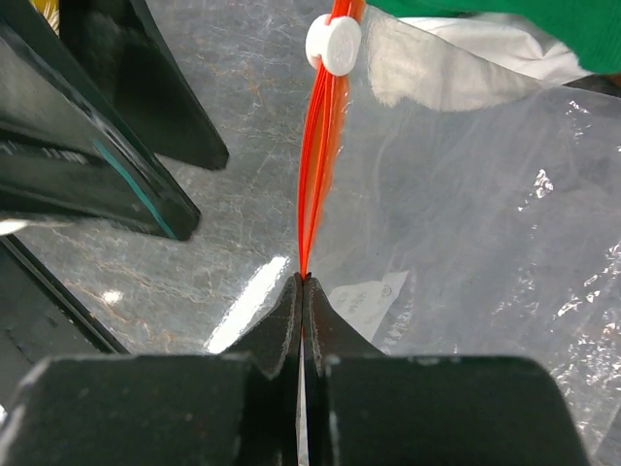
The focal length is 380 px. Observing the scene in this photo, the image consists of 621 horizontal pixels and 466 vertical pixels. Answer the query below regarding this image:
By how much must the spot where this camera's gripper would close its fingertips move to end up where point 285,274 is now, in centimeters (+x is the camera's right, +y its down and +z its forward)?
(-2.0, 1.7, 21.0)

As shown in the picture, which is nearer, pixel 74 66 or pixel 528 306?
pixel 74 66

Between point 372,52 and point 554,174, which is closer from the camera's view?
point 554,174

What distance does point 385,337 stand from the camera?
328mm

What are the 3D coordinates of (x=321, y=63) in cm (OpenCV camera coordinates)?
(0.4, -5.1, 11.3)

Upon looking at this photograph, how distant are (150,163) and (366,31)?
0.327 m

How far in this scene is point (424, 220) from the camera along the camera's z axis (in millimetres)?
339

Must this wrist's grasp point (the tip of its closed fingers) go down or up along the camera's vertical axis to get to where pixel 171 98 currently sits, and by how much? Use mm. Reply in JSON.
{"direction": "up", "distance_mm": 80}

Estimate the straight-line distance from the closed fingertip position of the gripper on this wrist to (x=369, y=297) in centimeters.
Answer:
20.0

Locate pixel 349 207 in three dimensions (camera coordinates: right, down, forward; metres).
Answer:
(0.038, -0.025, 0.357)

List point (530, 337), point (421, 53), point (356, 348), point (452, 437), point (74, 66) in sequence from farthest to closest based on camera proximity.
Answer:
1. point (421, 53)
2. point (530, 337)
3. point (74, 66)
4. point (356, 348)
5. point (452, 437)

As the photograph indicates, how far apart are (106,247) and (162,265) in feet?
0.245

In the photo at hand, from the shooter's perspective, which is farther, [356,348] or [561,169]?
[561,169]

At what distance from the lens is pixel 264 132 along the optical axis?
1.289ft

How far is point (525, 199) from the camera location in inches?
12.71

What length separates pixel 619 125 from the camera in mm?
317

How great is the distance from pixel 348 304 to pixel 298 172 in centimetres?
13.7

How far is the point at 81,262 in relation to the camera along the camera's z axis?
16.33 inches

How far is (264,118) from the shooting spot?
39.6 centimetres

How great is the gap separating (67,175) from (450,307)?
11.56 inches

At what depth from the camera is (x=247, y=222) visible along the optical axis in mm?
378

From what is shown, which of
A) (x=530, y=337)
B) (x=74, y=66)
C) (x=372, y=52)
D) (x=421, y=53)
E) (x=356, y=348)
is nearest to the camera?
(x=356, y=348)

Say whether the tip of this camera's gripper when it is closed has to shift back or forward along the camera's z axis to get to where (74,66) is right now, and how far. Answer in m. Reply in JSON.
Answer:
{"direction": "back", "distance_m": 0.043}

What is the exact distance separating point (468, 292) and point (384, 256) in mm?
76

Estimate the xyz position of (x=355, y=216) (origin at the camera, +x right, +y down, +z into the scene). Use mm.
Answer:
(44, -16, 354)

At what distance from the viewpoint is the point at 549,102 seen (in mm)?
333

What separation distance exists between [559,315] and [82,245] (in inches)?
18.51
